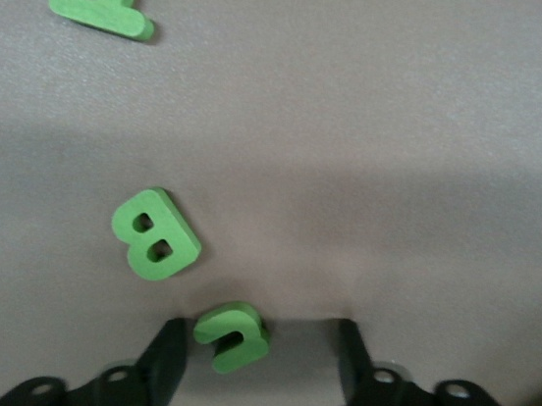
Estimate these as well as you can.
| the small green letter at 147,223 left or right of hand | Left |
